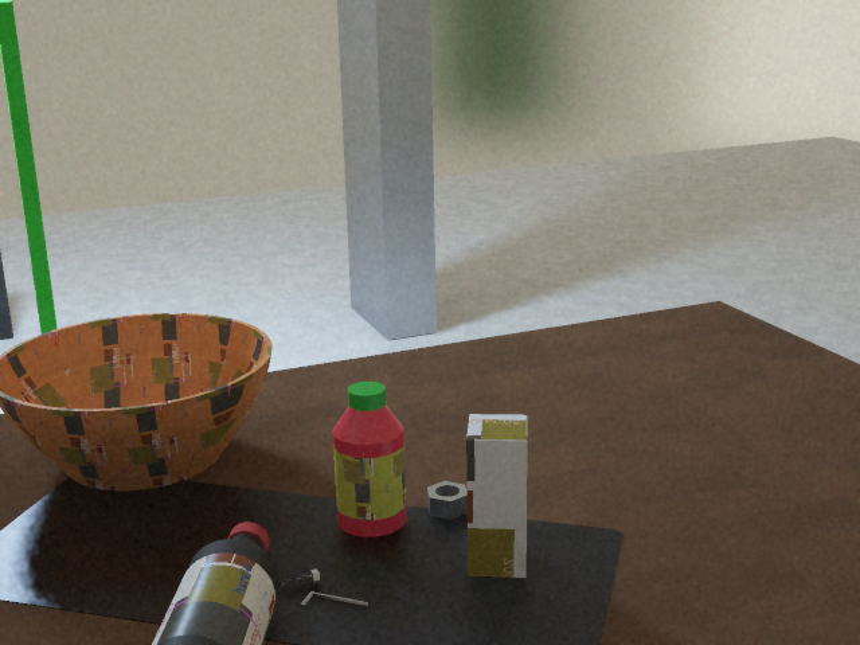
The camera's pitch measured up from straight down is 71°.
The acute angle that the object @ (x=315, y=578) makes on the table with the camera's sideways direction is 22°.
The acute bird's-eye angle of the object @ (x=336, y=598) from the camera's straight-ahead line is 70°.
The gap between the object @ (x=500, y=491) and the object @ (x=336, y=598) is 0.080 m.
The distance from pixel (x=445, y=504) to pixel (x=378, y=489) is 0.065 m.
